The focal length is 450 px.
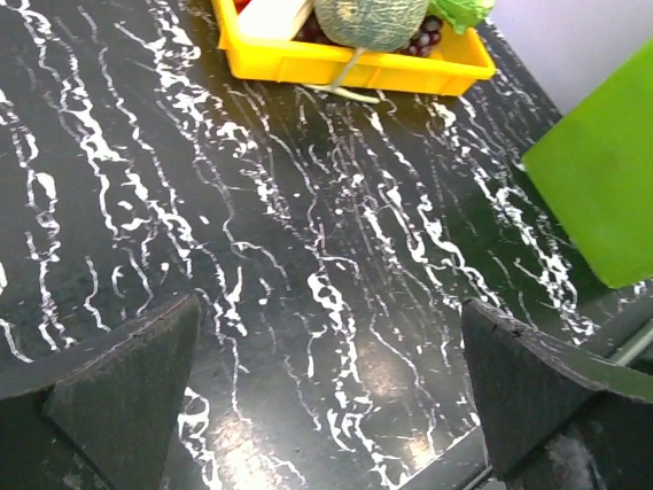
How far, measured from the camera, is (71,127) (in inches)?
16.32

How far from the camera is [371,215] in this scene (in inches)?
19.65

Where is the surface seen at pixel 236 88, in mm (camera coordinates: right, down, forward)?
(-101, -177, 510)

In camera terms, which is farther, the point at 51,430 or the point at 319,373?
the point at 319,373

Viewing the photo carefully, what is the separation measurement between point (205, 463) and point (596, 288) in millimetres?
526

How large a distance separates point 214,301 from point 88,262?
10.6 centimetres

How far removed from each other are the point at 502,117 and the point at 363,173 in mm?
297

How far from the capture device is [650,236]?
0.526 metres

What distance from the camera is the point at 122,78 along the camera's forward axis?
0.459 metres

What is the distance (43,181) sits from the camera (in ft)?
1.256

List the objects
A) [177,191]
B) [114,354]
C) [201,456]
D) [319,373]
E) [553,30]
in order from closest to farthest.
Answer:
[114,354] → [201,456] → [319,373] → [177,191] → [553,30]

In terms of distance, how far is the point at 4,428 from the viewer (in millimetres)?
62

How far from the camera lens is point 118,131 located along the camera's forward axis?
43.1cm

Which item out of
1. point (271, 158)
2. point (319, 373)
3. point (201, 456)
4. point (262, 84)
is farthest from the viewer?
point (262, 84)

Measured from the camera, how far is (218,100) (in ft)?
1.615

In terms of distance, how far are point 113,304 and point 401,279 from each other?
0.905ft

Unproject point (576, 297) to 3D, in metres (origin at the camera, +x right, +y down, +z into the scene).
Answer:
(0.320, 0.068, 0.563)

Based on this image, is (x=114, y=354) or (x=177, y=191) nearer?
(x=114, y=354)

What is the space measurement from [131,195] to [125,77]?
142 millimetres

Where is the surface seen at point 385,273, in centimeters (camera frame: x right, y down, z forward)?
(6.2, 3.0, 47.0)

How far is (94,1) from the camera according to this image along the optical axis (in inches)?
19.32

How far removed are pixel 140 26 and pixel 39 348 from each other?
0.362 meters

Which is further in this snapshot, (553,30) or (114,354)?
(553,30)
